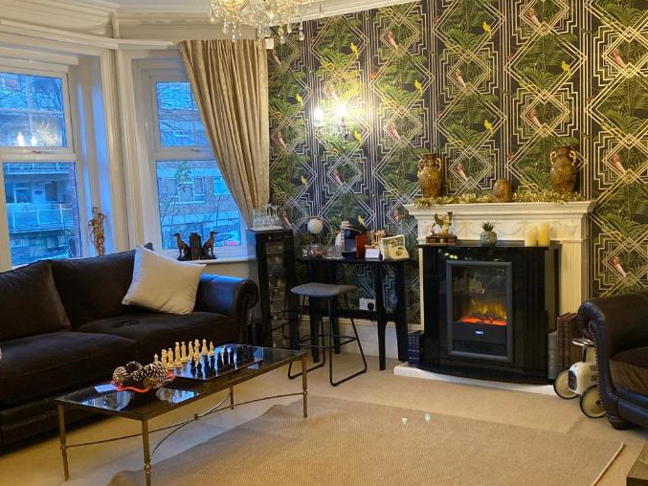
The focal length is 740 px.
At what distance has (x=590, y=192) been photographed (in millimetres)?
4573

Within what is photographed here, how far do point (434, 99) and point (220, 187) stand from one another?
6.52ft

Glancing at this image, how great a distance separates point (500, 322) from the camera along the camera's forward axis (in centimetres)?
463

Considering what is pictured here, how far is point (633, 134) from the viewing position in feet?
14.4

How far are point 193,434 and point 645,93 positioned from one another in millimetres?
3254

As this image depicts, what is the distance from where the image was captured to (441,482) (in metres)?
3.15

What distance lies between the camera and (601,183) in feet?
14.9

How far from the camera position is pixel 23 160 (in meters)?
5.44

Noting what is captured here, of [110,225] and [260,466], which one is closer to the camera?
[260,466]

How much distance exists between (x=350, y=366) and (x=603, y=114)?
2412mm

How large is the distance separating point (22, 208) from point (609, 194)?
401 centimetres

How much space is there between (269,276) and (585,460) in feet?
9.63

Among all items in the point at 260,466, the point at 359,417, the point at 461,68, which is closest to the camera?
the point at 260,466

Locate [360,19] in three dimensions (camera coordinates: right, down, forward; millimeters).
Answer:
(272, -1635, 5511)

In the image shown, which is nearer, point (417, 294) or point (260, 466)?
point (260, 466)

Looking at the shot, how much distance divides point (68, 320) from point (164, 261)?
748 millimetres

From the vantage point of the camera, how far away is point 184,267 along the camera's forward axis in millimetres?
5246

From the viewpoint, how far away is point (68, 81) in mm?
5784

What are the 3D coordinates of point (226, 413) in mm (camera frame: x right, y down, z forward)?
(-559, 985, 4305)

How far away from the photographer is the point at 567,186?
457cm

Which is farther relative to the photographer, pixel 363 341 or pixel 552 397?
pixel 363 341

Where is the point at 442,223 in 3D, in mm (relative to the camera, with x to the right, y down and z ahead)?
(795, -130, 4940)

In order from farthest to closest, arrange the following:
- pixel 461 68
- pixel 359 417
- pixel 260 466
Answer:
pixel 461 68
pixel 359 417
pixel 260 466
